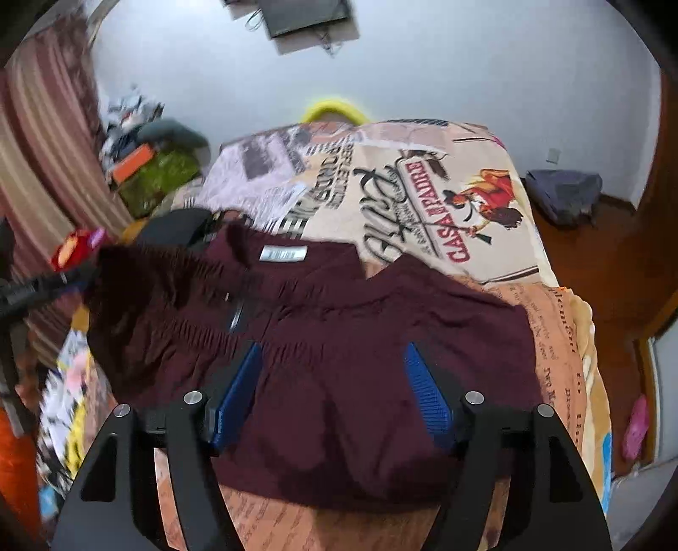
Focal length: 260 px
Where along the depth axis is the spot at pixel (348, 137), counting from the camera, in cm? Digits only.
54.5

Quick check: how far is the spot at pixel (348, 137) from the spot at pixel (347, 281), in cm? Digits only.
41.4

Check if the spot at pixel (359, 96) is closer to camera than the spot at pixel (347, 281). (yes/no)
No

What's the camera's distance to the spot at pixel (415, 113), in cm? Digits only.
108.0

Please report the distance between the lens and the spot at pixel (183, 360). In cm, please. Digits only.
25.4

